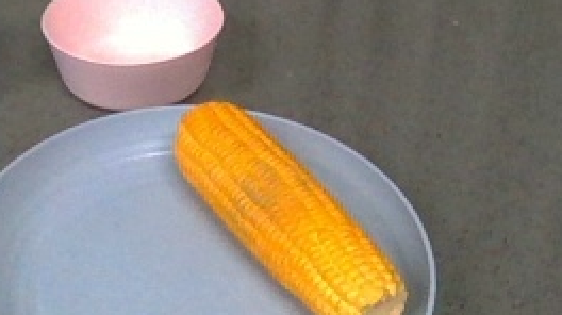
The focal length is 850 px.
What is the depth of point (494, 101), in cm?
56.0
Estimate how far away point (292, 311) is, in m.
0.401
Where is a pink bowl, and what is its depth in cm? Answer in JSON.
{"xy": [133, 39], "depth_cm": 61.7}
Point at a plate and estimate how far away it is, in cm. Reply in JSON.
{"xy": [113, 307], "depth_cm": 40.5}
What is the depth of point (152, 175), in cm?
48.4
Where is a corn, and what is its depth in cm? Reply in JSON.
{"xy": [260, 190], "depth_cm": 40.8}
